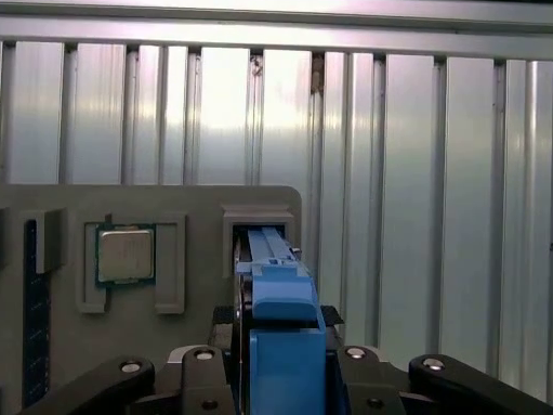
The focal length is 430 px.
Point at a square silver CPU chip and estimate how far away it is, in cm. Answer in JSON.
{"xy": [123, 247], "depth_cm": 25.5}
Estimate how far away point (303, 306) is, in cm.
12.4
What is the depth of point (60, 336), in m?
0.262
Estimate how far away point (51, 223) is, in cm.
25.1
